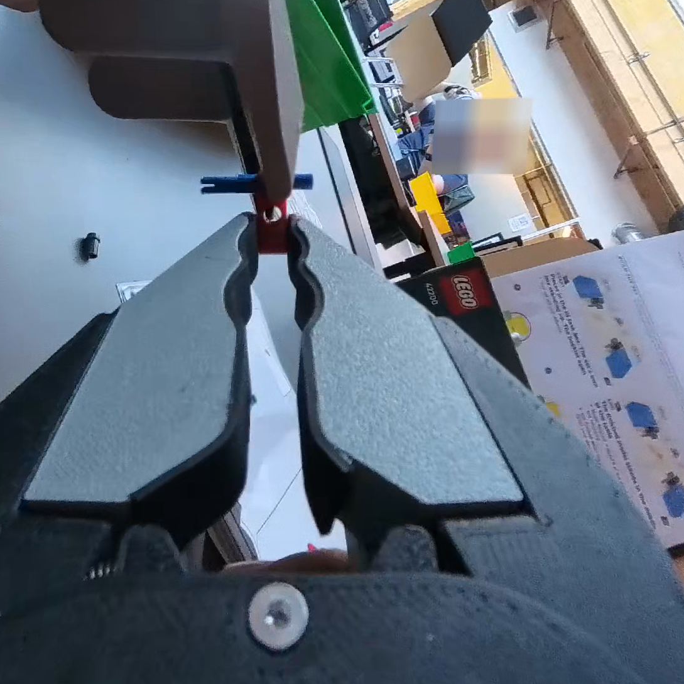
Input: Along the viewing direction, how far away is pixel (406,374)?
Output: 0.087 m.
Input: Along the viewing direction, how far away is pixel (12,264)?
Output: 0.156 m.
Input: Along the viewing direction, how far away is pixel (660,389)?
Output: 0.570 m.
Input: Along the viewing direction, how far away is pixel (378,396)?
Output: 0.083 m.
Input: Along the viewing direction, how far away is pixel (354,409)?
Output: 0.080 m.
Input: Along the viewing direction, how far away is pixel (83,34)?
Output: 0.108 m.
